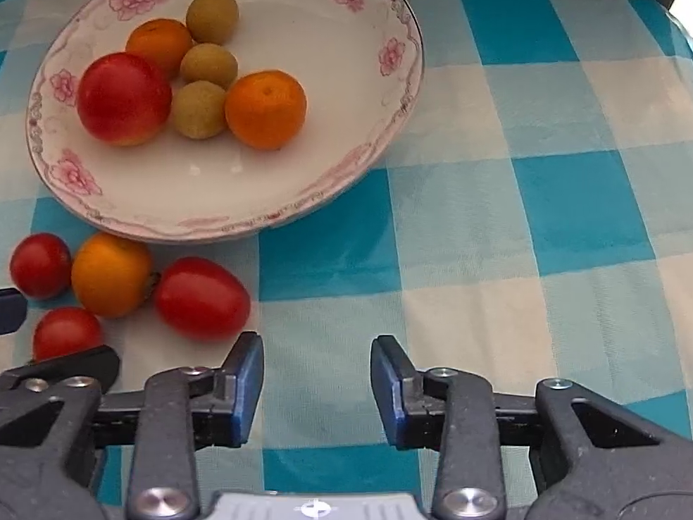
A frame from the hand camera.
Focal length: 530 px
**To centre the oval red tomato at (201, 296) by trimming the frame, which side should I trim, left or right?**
Right

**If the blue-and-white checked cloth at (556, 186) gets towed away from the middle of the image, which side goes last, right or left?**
Left

